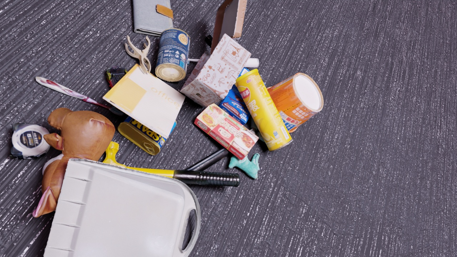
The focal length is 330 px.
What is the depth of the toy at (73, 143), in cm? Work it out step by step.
Edge pixels: (66, 108), (50, 212)
Physical size across the line of sight ≈ 19.5 cm
Apparent size = sqrt((66 - 50)^2 + (212 - 108)^2) = 105 px
Depth = focal length * physical size / apparent size = 330 * 19.5 / 105 = 61.3 cm
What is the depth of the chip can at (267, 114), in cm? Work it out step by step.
Edge pixels: (245, 74), (281, 147)
Physical size across the line of sight ≈ 21.7 cm
Apparent size = sqrt((281 - 245)^2 + (147 - 74)^2) = 81 px
Depth = focal length * physical size / apparent size = 330 * 21.7 / 81 = 88.4 cm
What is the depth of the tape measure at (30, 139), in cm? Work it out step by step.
Edge pixels: (11, 147), (50, 146)
Physical size across the line of sight ≈ 7.3 cm
Apparent size = sqrt((50 - 11)^2 + (147 - 146)^2) = 39 px
Depth = focal length * physical size / apparent size = 330 * 7.3 / 39 = 61.8 cm
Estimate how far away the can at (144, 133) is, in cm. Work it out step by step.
Edge pixels: (119, 124), (160, 149)
Physical size across the line of sight ≈ 10.8 cm
Apparent size = sqrt((160 - 119)^2 + (149 - 124)^2) = 48 px
Depth = focal length * physical size / apparent size = 330 * 10.8 / 48 = 74.3 cm
